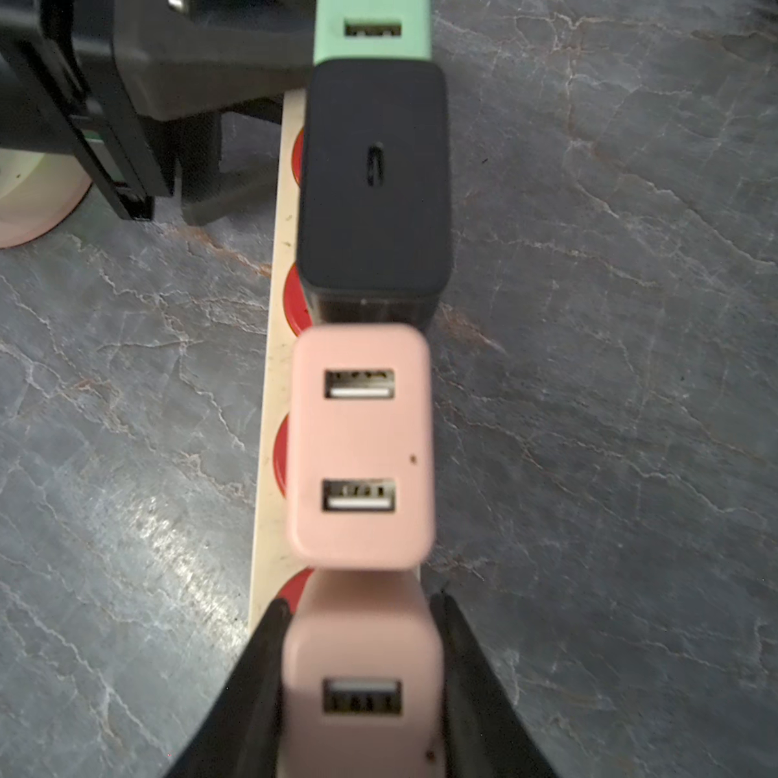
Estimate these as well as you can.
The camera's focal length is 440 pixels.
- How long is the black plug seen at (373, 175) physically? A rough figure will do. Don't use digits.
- Five centimetres
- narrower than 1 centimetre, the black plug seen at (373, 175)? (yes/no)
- No
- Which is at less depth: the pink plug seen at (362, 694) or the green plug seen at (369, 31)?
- The pink plug
